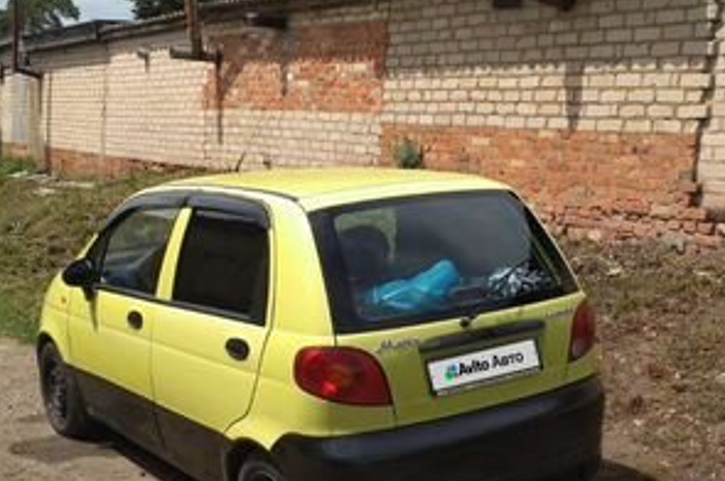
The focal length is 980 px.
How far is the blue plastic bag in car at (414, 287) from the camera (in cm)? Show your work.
Edge pixels: (366, 304), (456, 266)
Physical span ≈ 36.6 cm
Span in pixels = sqrt((456 - 366)^2 + (304 - 266)^2) = 98 px
Depth = focal length * physical span / span in pixels = 980 * 36.6 / 98 = 366.0 cm
